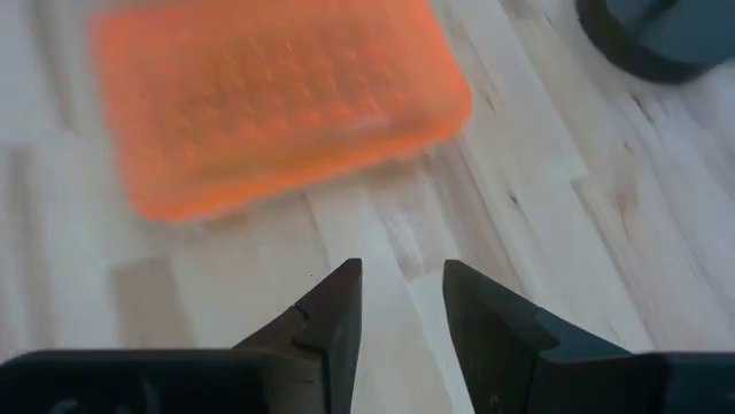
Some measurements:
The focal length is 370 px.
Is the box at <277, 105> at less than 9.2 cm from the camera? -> no
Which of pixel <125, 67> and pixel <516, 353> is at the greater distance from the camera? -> pixel <125, 67>
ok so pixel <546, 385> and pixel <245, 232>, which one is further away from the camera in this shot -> pixel <245, 232>
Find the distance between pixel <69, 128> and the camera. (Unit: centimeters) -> about 25.1 cm
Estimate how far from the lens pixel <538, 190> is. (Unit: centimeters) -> about 28.7 cm
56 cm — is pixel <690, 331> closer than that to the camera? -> yes
